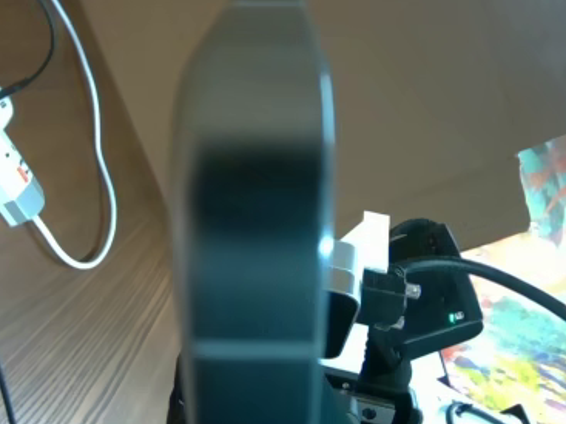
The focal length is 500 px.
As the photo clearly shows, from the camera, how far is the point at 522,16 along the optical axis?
2.683 feet

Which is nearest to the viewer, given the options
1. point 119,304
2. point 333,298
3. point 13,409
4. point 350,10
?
point 333,298

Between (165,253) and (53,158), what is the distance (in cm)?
30.3

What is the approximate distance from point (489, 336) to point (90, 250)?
232.9 centimetres

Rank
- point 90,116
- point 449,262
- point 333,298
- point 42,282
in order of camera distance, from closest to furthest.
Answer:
point 333,298 → point 449,262 → point 42,282 → point 90,116

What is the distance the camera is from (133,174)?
86.2 cm

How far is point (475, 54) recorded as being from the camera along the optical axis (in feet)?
2.762

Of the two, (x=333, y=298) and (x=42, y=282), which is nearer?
(x=333, y=298)

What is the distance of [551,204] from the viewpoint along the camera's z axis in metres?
2.338

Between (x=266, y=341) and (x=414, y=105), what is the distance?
873 millimetres

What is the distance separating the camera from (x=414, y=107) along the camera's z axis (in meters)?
0.873

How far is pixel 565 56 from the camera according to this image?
32.82 inches

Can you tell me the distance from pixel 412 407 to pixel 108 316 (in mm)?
547

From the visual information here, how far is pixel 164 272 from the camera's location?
868 millimetres

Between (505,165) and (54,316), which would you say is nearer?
(54,316)

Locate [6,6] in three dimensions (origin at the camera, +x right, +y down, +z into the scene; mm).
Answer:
(-361, -268, 637)

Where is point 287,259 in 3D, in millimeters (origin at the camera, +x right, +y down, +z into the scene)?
(0, 5, 50)

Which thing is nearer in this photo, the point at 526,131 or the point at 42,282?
the point at 42,282

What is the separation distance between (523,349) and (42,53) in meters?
2.567

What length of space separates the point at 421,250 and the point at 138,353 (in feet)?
1.826

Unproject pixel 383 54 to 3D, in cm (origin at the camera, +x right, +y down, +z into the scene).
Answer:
(16.9, -26.6, 84.6)

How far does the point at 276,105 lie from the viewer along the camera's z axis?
4.9 centimetres

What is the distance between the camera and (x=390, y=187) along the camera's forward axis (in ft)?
3.016
